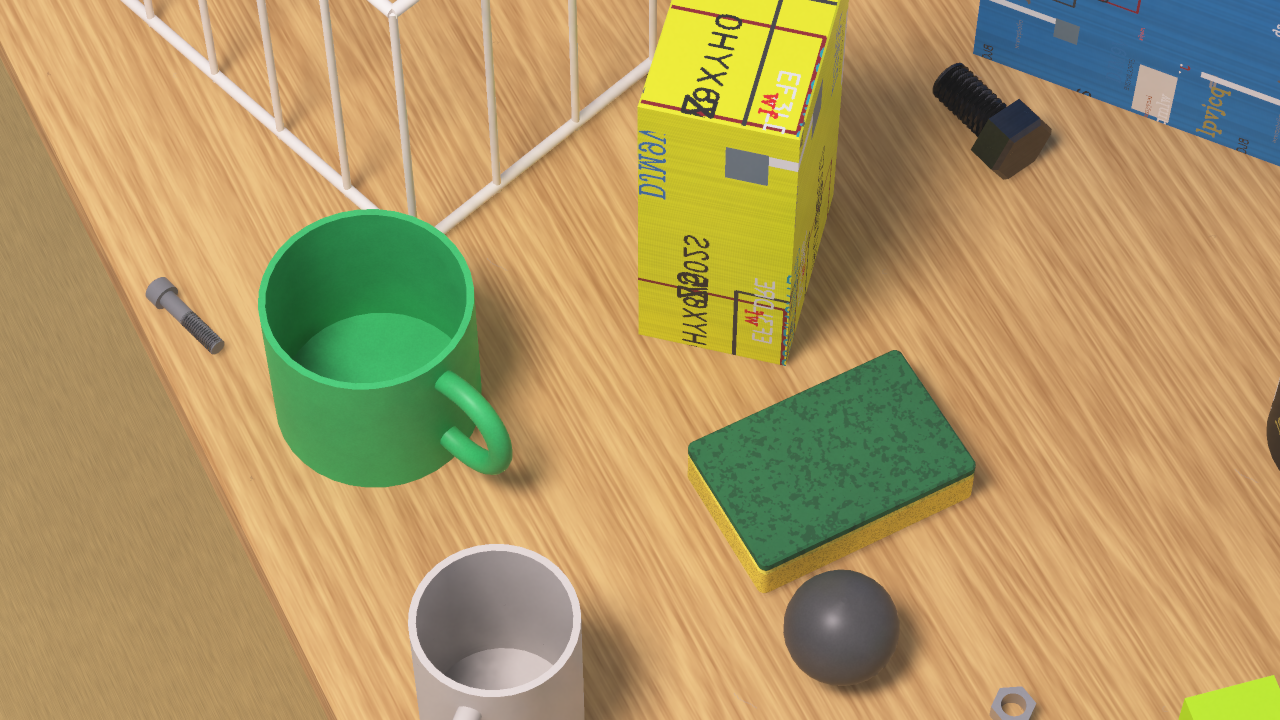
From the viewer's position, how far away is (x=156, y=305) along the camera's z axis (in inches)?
59.06

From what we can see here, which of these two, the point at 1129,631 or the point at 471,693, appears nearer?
the point at 471,693

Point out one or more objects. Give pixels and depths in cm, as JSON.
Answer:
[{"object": "sponge", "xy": [830, 470], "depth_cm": 143.2}, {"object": "ball", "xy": [841, 627], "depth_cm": 137.2}]

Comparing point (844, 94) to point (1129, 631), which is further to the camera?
point (844, 94)

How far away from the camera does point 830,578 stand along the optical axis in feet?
4.544

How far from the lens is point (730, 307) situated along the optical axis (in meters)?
1.462

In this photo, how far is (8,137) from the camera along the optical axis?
2455 millimetres

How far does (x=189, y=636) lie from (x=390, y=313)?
2.589 ft

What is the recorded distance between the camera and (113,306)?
2378 mm

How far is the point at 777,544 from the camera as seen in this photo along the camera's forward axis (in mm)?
1413

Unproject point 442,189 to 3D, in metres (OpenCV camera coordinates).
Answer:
(-0.088, -0.076, 1.540)

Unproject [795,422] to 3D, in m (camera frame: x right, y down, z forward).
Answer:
(0.065, 0.026, 1.444)

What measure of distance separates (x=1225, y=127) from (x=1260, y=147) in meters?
0.018

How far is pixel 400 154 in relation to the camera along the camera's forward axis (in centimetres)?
155.1

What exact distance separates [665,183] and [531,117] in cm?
17.9

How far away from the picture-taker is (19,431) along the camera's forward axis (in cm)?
232.5

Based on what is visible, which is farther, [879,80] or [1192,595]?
[879,80]

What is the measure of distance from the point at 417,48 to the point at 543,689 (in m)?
0.384
